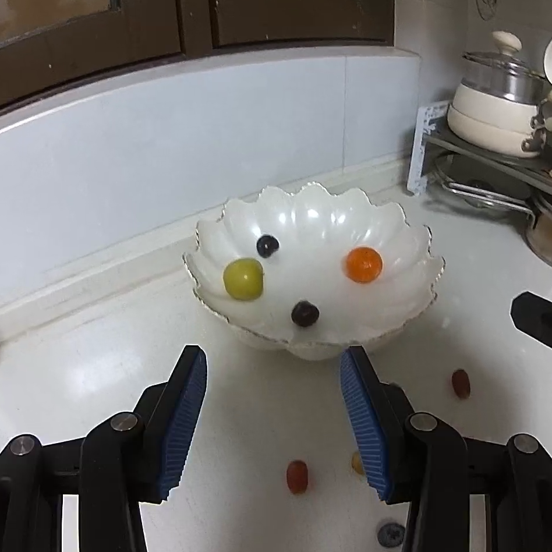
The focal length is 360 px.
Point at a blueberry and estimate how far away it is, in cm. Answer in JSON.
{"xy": [391, 535], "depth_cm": 20.0}
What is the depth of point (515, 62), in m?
0.38
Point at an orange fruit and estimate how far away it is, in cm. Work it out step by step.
Position in the image: (363, 265)
Opposite edges: (343, 265), (383, 265)
Span in the image = 383 − 343 = 40 px
Actual span ≈ 4.8 cm
Distance from the camera = focal length × actual span / span in the image = 360 × 4.8 / 40 = 43.2 cm
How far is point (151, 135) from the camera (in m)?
0.38
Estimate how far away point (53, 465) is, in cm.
6.2
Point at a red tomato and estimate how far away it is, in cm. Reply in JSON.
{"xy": [297, 477], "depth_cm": 24.8}
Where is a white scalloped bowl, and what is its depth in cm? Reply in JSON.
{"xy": [318, 197], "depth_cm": 49.6}
